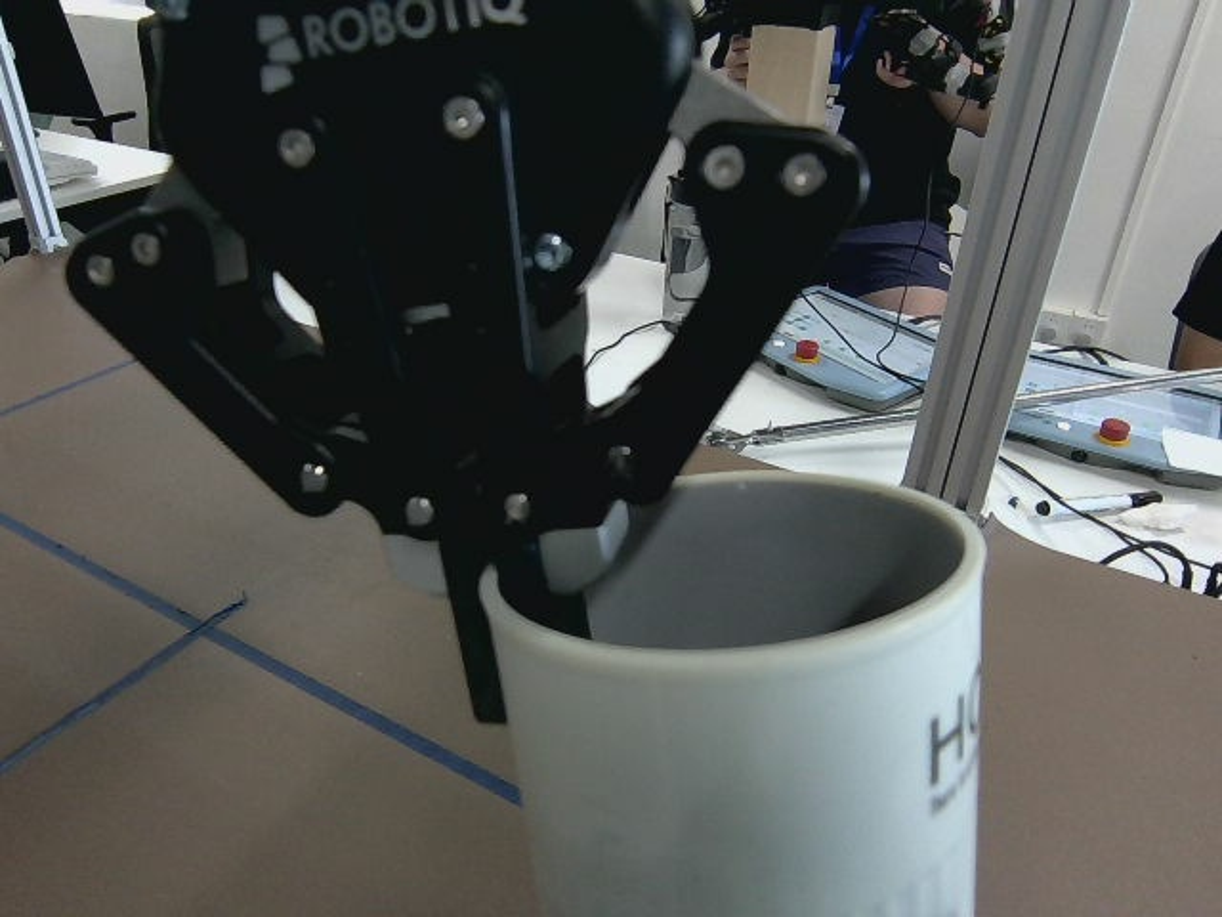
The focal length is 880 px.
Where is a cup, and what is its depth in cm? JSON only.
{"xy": [753, 744], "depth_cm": 14.2}
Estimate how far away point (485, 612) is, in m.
0.169
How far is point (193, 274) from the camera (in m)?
0.146
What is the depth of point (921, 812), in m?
0.153
